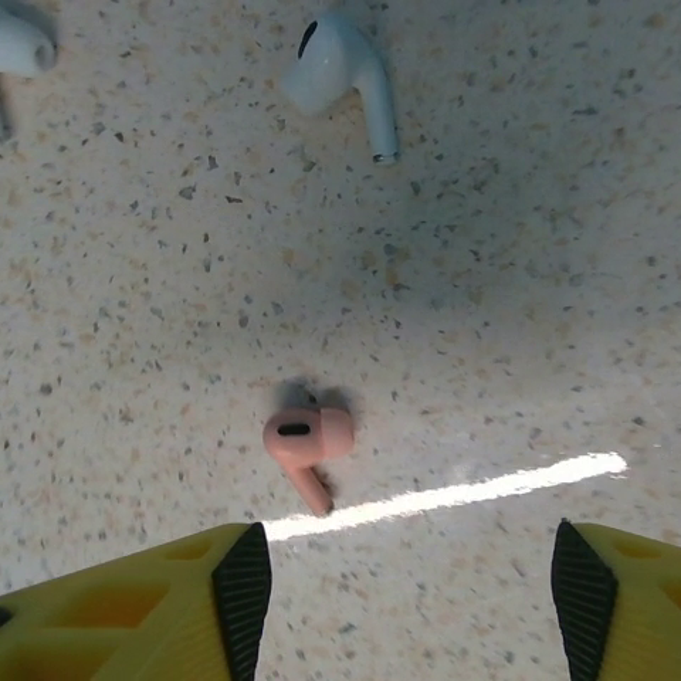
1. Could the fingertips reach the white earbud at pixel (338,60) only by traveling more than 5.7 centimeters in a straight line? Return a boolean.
true
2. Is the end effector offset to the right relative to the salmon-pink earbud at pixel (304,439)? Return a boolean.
true
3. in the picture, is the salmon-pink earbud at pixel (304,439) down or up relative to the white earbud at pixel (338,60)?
down
